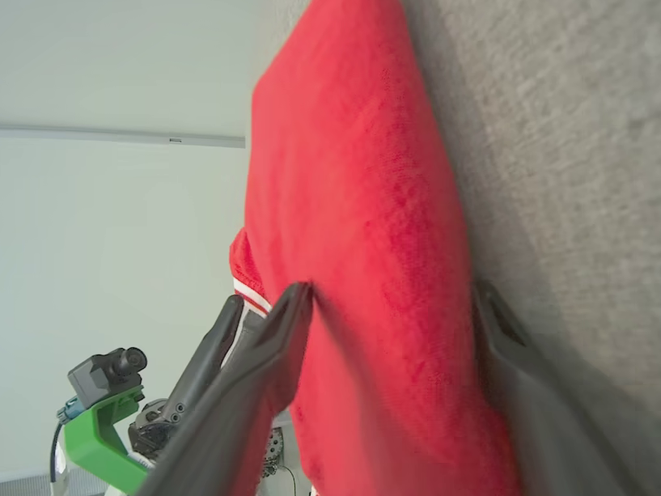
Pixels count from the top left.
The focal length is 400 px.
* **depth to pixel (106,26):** 86.2 centimeters
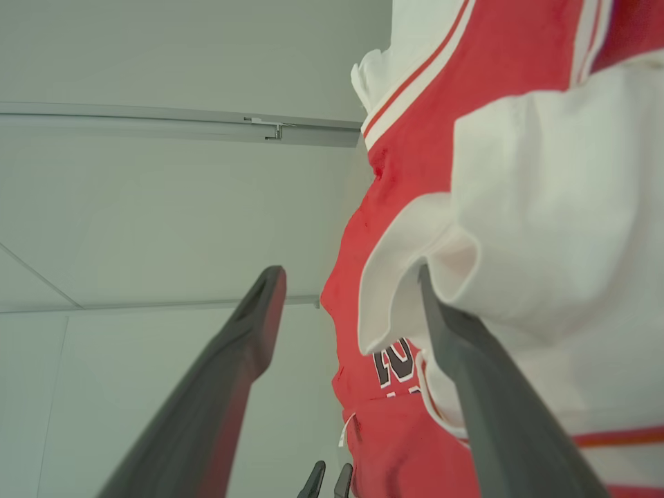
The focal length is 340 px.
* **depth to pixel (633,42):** 9.0 centimeters
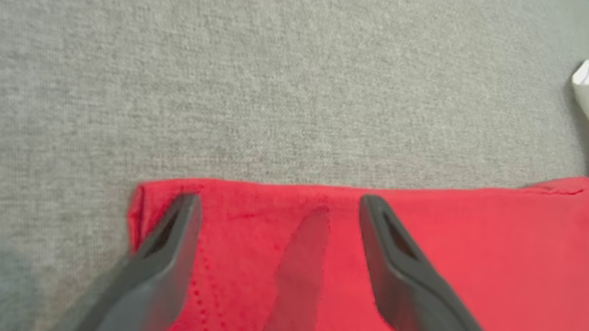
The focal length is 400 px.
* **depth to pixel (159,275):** 7.4 centimeters
